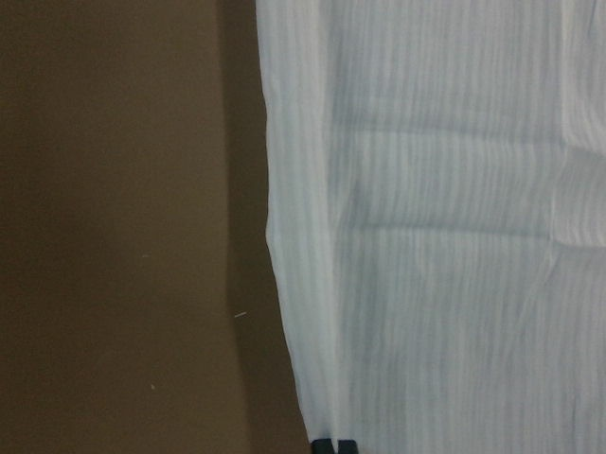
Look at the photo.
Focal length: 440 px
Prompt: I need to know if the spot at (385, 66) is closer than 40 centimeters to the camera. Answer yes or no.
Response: yes

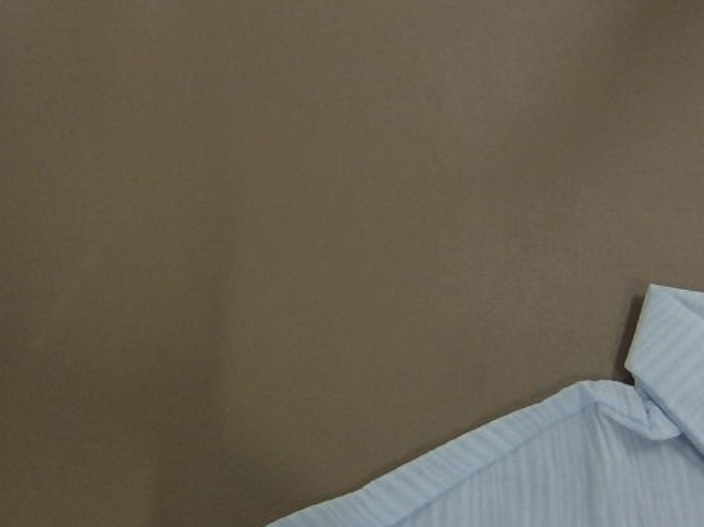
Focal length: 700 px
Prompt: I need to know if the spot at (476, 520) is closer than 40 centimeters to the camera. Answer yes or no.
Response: yes

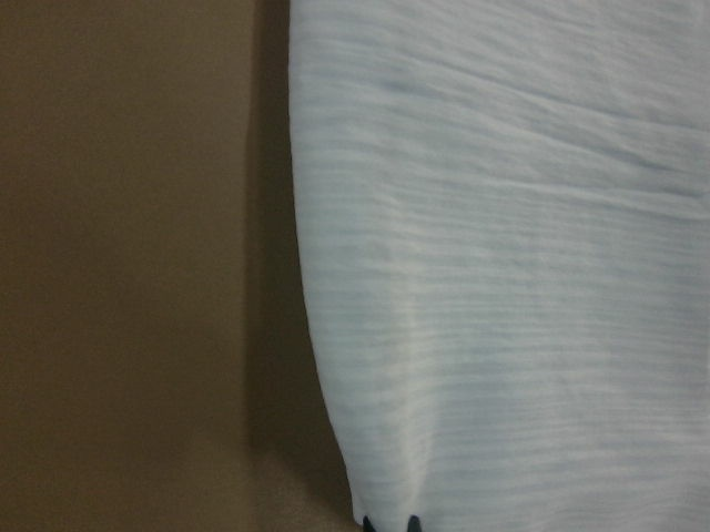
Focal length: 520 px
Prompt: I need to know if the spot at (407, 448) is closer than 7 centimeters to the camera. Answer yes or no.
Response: no

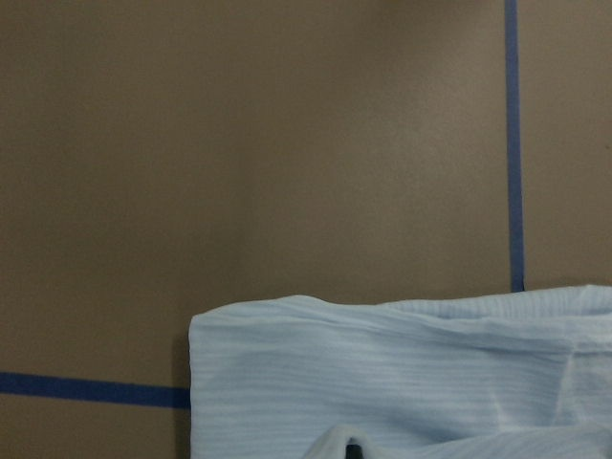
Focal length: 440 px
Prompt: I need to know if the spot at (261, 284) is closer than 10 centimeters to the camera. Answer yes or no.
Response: no

